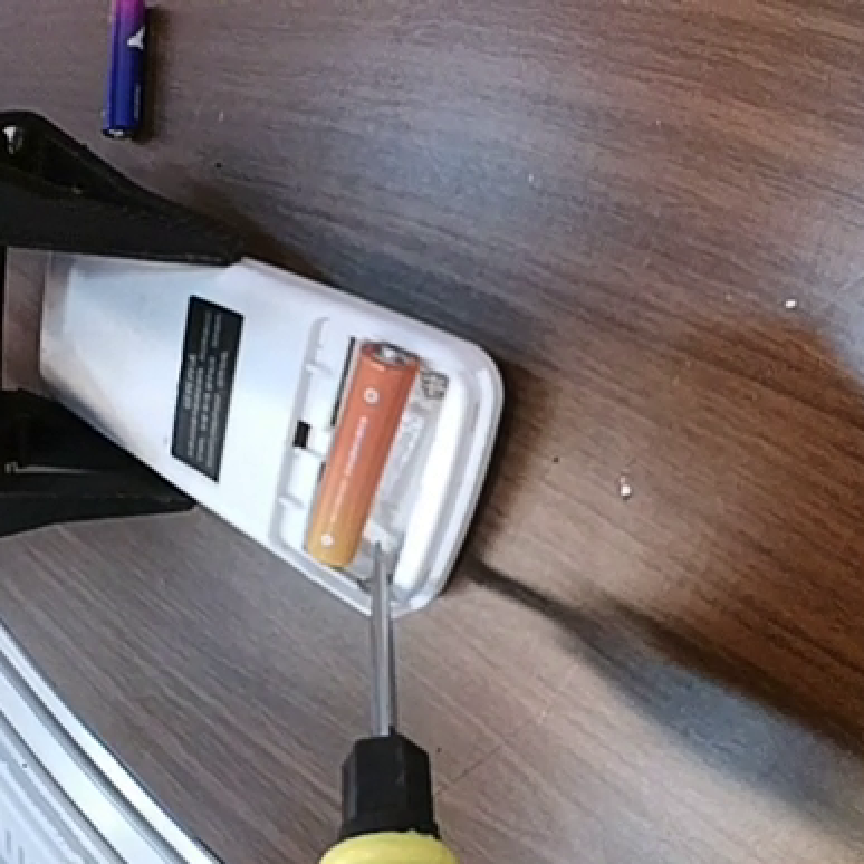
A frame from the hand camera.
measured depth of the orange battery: 5 inches.
